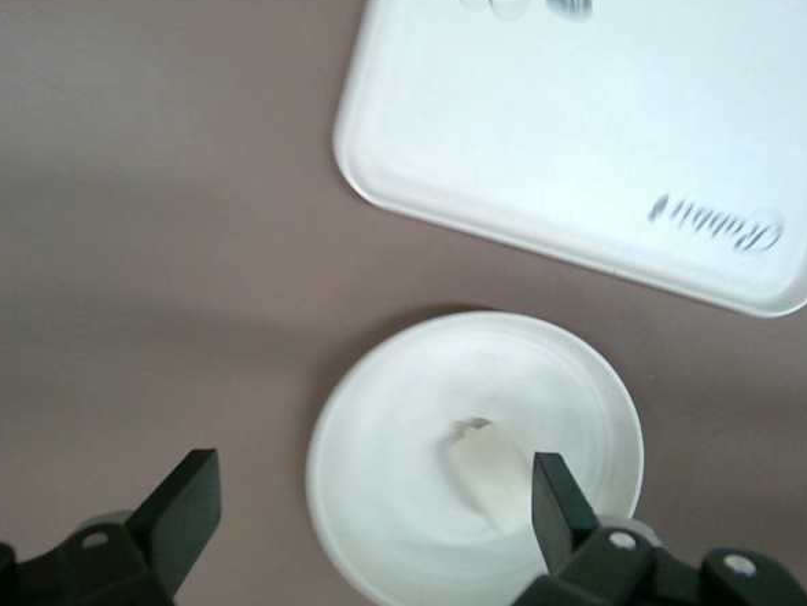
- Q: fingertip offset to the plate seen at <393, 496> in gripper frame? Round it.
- 0 cm to the right, 8 cm down, 16 cm forward
